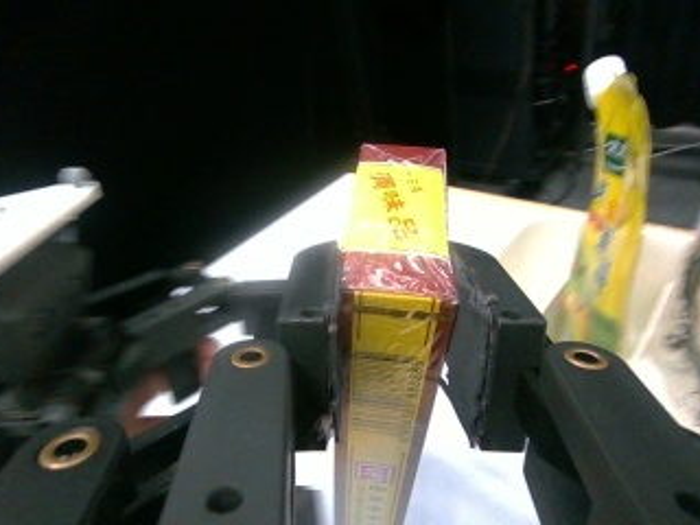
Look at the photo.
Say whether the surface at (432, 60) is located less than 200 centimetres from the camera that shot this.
Yes

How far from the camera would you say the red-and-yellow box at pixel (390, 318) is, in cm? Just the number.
7.5

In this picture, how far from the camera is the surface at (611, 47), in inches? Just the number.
54.9

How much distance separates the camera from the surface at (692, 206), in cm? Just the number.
153.9

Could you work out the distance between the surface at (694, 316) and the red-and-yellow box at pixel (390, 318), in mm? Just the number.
281

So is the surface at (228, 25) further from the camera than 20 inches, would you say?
Yes

